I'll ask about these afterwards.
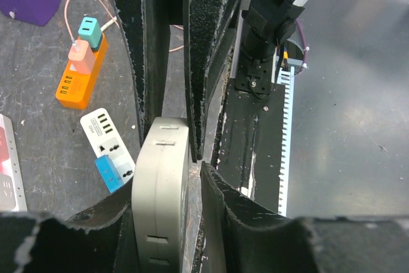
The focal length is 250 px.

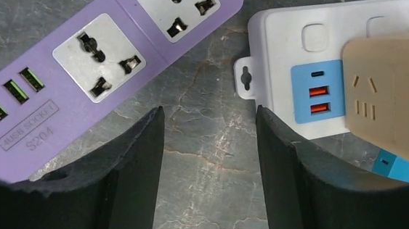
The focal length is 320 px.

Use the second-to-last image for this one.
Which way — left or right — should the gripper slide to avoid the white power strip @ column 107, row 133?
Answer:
right
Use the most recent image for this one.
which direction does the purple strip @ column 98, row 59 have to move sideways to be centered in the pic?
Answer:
right
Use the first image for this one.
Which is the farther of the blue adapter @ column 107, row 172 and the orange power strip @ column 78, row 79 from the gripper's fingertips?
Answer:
the orange power strip
